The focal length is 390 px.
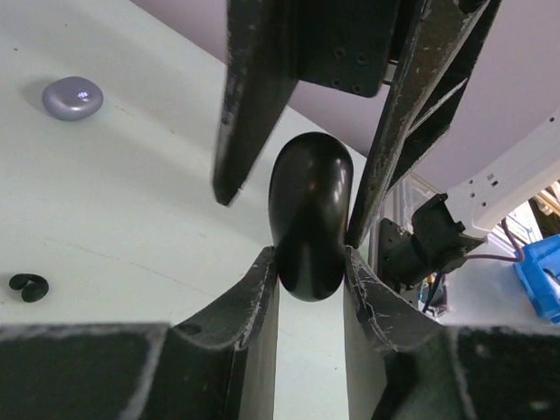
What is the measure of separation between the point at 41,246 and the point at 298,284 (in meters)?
0.318

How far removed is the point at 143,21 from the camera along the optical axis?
0.653m

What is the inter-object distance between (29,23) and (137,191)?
10.97 inches

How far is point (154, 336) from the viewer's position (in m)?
0.040

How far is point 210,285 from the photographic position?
0.421 m

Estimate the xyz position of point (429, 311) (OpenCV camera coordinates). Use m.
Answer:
(0.226, 0.154, 0.569)

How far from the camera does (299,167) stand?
0.108 meters

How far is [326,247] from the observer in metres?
0.114

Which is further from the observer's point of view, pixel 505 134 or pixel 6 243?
pixel 505 134

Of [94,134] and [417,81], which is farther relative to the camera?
[94,134]

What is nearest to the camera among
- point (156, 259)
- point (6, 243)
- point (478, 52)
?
point (478, 52)

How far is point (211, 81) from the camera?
0.641m

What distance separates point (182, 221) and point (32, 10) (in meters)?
0.357

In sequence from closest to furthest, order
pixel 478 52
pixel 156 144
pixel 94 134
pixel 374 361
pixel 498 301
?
pixel 374 361, pixel 478 52, pixel 94 134, pixel 156 144, pixel 498 301

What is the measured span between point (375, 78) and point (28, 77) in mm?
454

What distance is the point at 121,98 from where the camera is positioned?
521 millimetres

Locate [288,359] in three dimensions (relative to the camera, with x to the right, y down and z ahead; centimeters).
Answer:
(0.9, 15.8, 41.1)

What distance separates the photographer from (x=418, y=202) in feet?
2.503

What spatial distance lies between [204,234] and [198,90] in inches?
10.50

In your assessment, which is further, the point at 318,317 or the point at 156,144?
the point at 156,144

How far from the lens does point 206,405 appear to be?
0.055 metres

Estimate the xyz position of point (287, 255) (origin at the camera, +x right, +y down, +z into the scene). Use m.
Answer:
(0.003, 0.014, 0.120)

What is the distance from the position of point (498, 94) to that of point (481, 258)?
1.052 feet
